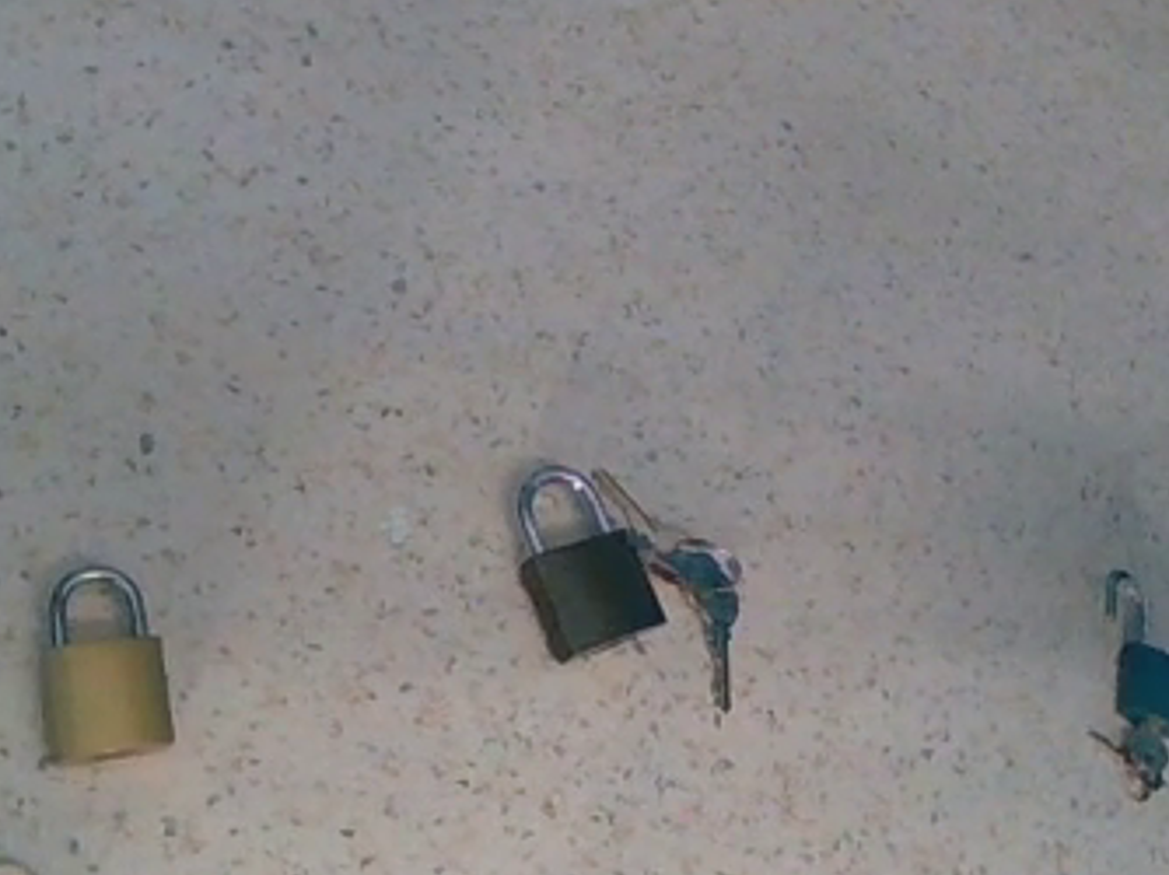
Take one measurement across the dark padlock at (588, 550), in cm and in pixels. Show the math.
Actual size ≈ 3.1 cm
Opposite edges: (521, 578), (628, 535)
Apparent size = √((628 − 521)² + (578 − 535)²) = 115 px
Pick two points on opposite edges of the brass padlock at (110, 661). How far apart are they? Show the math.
Actual size ≈ 2.4 cm
Opposite edges: (43, 671), (161, 655)
Apparent size = √((161 − 43)² + (671 − 655)²) = 119 px
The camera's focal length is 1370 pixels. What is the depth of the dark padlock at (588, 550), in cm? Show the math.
Distance = focal length × actual size ÷ apparent size = 1370 × 3.1 ÷ 115 = 36.9 cm
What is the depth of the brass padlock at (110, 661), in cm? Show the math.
Distance = focal length × actual size ÷ apparent size = 1370 × 2.4 ÷ 119 = 27.6 cm
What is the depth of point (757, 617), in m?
0.389
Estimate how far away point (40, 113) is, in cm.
34.4
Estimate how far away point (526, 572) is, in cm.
35.3
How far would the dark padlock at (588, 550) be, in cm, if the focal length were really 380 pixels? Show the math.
Distance = focal length × actual size ÷ apparent size = 380 × 3.1 ÷ 115 = 10.2 cm
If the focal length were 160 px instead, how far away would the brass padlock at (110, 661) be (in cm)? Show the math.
Distance = focal length × actual size ÷ apparent size = 160 × 2.4 ÷ 119 = 3.2 cm
